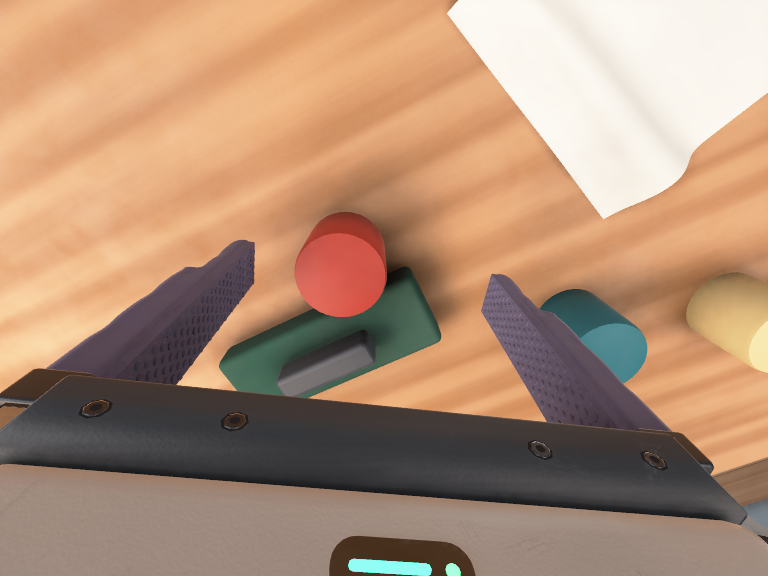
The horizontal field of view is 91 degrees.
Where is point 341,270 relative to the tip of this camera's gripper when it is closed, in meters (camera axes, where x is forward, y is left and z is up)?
(-0.004, 0.017, 0.004)

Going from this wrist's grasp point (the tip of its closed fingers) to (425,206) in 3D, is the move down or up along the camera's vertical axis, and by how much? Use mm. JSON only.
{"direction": "up", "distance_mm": 48}

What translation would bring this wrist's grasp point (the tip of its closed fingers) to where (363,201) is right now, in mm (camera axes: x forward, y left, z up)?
(34, 7, 50)

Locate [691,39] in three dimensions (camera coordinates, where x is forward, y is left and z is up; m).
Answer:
(0.211, -0.173, 0.140)

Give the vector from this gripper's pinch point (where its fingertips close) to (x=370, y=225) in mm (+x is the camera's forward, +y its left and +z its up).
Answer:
(28, 3, 34)

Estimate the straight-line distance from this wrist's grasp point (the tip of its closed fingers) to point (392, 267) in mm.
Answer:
54

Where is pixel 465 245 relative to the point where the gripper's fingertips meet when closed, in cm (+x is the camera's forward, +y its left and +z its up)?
(4.7, -6.2, 2.3)

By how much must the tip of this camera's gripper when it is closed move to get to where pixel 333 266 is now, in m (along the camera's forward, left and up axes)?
(-0.005, 0.021, 0.006)

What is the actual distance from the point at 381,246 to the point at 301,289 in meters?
0.053

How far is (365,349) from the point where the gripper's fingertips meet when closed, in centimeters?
4.9

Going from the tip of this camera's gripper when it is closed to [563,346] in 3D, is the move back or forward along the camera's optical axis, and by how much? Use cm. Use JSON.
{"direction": "back", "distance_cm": 7.0}

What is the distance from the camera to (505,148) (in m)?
0.232

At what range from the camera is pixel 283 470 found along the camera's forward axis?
6.1 centimetres

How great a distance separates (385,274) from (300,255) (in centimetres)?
4.8

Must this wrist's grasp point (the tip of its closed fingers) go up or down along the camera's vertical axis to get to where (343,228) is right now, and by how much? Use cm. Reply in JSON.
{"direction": "up", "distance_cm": 2.7}

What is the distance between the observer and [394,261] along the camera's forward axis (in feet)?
0.849

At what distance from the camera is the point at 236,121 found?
0.221 metres

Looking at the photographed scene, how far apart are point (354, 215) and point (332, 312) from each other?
0.065 meters

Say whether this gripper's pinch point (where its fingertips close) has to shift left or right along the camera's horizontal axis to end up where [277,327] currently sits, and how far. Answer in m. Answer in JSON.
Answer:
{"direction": "left", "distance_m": 0.070}

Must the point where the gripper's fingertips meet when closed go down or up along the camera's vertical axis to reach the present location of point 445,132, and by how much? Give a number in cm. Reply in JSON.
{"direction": "up", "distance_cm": 8.9}
